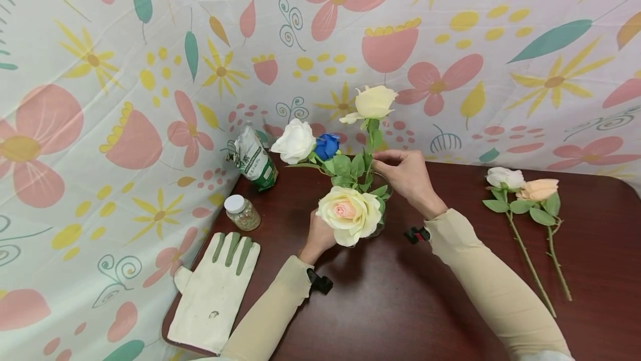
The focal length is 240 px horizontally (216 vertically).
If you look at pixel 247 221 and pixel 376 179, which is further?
pixel 247 221

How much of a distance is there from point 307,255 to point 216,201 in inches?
11.74

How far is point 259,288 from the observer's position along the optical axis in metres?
0.524

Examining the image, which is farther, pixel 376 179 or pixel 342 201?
pixel 376 179

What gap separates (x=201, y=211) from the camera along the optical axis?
1.856ft

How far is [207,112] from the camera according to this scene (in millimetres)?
521

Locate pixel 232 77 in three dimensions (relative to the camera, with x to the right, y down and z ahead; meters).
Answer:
(-0.182, -0.263, 0.548)

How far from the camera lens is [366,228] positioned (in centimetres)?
30.4

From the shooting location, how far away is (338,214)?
12.17 inches

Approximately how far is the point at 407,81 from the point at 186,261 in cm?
65.9

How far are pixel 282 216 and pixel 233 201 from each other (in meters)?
0.153

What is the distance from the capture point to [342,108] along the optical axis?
55.3 cm

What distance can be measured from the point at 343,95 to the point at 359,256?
0.399m

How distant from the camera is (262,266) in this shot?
0.555 metres

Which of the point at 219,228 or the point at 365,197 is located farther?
the point at 219,228

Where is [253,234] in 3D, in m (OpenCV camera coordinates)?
(-0.150, 0.153, 0.615)

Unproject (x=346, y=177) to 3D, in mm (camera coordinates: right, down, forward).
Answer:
(65, -6, 438)

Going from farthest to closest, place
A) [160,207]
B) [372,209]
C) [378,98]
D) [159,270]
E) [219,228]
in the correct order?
[219,228]
[159,270]
[160,207]
[378,98]
[372,209]

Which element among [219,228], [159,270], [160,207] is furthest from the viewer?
[219,228]

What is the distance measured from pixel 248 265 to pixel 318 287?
0.580ft

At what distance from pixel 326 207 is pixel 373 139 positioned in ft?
0.621

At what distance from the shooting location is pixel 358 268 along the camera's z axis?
524mm

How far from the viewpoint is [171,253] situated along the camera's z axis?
50.1 cm
